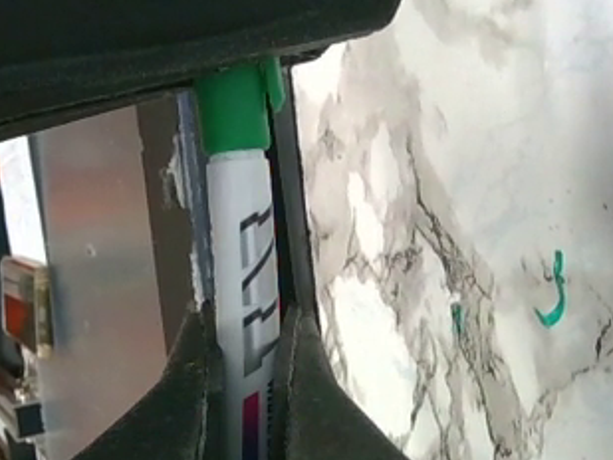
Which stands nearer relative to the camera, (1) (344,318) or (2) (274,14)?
(2) (274,14)

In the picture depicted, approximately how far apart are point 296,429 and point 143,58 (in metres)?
0.053

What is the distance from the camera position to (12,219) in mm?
743

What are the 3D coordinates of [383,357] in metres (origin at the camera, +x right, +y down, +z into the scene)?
(0.024, 0.039, 0.240)

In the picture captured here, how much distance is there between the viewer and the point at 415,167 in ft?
0.709

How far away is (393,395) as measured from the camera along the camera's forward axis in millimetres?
238

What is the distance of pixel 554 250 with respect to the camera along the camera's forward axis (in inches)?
6.92

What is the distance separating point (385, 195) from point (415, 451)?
7.6 cm

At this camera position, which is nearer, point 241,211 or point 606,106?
point 241,211

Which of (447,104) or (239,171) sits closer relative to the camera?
(239,171)

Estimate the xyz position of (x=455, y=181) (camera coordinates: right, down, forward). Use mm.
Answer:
(38, -12, 202)

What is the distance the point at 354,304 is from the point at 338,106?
6.3 cm

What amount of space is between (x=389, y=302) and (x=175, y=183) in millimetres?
157

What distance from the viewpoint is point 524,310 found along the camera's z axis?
186mm

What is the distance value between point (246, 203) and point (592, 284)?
8.7 centimetres

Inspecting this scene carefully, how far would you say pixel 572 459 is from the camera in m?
0.178

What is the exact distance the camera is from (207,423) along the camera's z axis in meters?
0.092

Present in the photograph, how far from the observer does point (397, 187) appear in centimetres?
22.4

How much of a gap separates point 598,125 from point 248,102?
81 mm

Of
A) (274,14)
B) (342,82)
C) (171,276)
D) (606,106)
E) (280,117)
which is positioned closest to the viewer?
(274,14)

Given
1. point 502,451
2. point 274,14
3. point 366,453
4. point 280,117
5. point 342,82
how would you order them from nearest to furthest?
point 366,453 < point 274,14 < point 502,451 < point 342,82 < point 280,117

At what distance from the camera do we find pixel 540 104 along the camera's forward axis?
17.4 centimetres

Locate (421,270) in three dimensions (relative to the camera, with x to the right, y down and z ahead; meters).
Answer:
(0.032, 0.011, 0.219)
